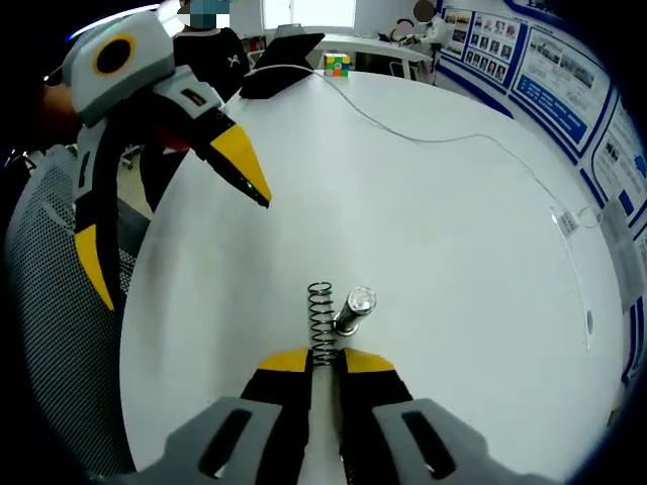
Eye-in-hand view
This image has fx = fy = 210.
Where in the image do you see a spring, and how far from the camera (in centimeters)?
(320, 316), 13.1 centimetres
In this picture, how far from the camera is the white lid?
No white lid visible.
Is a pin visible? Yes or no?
Yes.
